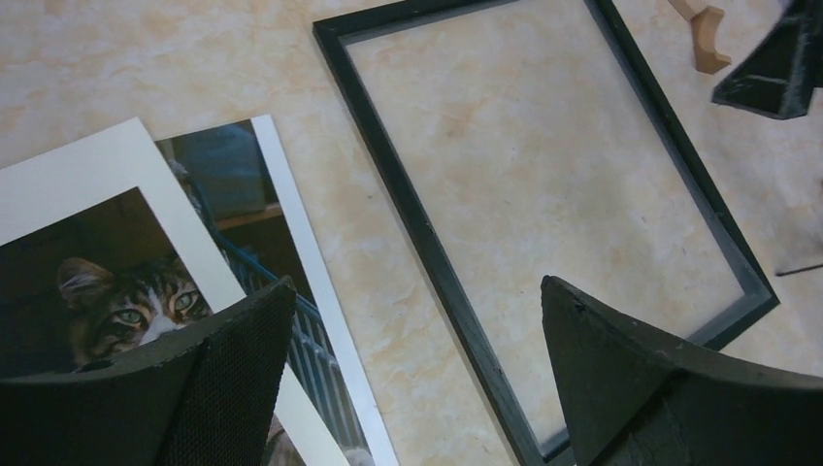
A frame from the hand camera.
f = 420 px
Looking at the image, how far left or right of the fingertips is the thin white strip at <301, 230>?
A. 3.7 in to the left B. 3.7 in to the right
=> A.
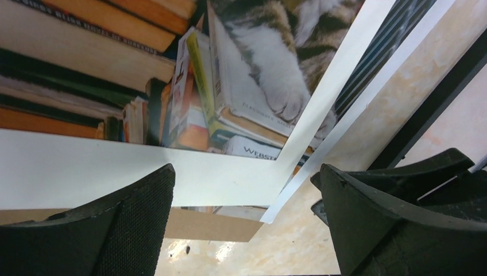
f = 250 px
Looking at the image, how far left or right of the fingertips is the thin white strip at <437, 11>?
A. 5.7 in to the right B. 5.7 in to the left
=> A.
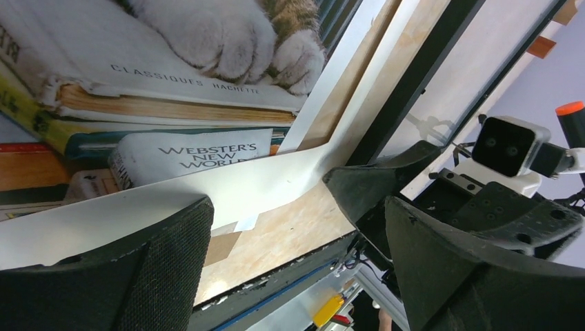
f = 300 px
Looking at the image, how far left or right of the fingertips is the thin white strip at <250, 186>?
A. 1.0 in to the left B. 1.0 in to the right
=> A.
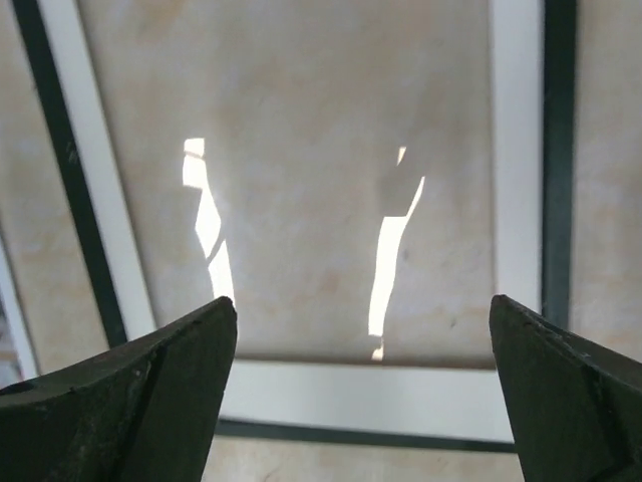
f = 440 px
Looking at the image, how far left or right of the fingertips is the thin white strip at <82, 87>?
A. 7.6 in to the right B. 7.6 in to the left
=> B.
